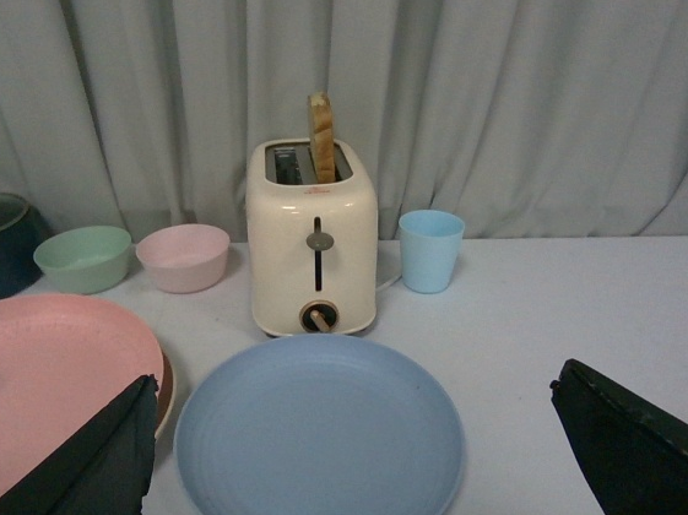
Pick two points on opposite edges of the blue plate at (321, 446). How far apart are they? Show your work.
Physical size ≈ 22.1 cm
Opposite edges: (174, 445), (464, 445)
Size in pixels = 464 - 174 = 290 px
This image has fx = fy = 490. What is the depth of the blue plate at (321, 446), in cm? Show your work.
Depth = focal length × physical size / size in pixels = 490 × 22.1 / 290 = 37.3 cm
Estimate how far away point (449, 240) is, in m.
0.547
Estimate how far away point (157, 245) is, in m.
0.651
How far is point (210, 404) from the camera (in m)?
0.418
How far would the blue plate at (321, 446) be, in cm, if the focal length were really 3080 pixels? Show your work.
Depth = focal length × physical size / size in pixels = 3080 × 22.1 / 290 = 234.7 cm
